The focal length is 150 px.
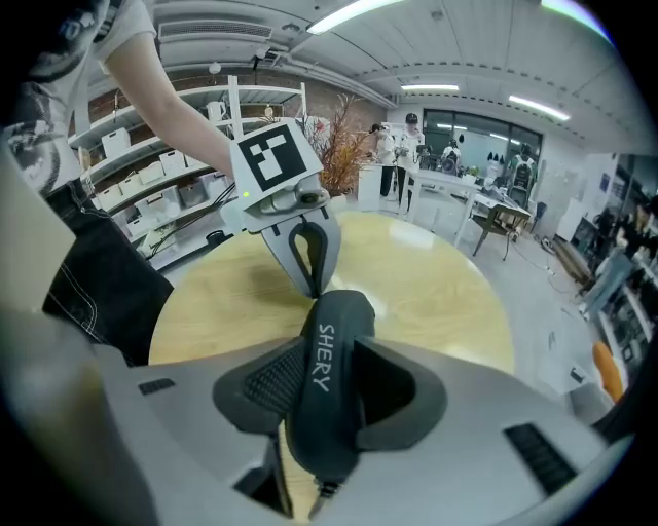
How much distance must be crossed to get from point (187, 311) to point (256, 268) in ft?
0.460

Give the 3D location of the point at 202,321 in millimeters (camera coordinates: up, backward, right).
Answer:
(-91, -180, -185)

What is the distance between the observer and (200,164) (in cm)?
121.0

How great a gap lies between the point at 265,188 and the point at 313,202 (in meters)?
0.056

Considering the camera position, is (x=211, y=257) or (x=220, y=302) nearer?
(x=220, y=302)

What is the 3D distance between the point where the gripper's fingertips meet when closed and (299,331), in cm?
7.8

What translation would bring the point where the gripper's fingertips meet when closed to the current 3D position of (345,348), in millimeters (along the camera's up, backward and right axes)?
(-10, 7, 19)

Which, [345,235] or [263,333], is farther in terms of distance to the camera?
[345,235]

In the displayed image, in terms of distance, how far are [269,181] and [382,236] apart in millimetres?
272

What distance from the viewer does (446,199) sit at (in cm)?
120.1

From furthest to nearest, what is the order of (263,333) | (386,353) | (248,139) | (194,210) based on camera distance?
1. (194,210)
2. (263,333)
3. (248,139)
4. (386,353)

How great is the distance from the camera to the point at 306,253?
30.0cm

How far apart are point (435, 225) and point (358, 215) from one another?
201.3 centimetres

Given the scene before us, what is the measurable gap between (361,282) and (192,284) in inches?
12.35

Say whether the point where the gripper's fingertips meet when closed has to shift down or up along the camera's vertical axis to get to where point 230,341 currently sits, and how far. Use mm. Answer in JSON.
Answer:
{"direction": "down", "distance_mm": 49}

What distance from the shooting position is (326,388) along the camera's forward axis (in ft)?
0.261

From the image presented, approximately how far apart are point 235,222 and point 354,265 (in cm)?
91.7

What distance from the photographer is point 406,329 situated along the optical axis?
16.4cm

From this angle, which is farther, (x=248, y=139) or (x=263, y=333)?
(x=263, y=333)

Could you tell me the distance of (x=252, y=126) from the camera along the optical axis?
1537mm

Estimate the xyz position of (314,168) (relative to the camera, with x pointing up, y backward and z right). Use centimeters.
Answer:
(9.3, -14.7, -1.5)

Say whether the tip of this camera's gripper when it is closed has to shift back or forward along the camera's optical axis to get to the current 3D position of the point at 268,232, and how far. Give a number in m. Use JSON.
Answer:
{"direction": "forward", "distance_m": 0.060}

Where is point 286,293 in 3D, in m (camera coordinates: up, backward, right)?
(-0.051, -0.221, -0.062)

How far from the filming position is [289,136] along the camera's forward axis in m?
0.124

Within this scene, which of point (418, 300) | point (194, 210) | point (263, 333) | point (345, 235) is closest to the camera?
point (263, 333)

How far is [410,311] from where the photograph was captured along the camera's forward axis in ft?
0.599

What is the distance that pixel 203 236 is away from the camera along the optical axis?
1581 millimetres
